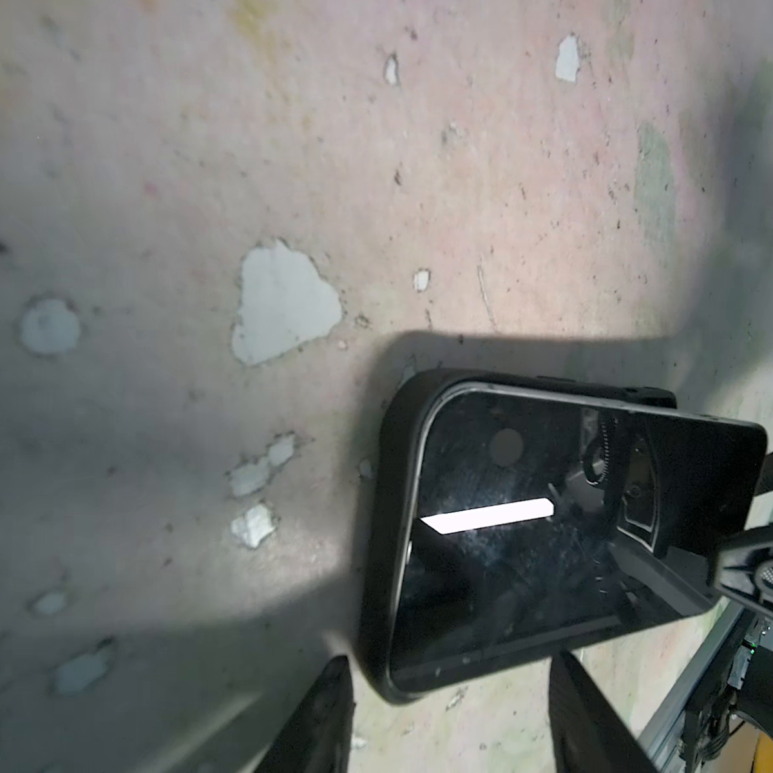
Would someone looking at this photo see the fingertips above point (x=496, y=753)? yes
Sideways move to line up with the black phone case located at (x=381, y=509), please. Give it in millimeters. left 14
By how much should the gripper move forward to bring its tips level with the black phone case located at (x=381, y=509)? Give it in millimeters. 15
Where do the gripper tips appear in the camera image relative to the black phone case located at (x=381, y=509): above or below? below
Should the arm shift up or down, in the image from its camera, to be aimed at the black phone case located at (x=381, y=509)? up
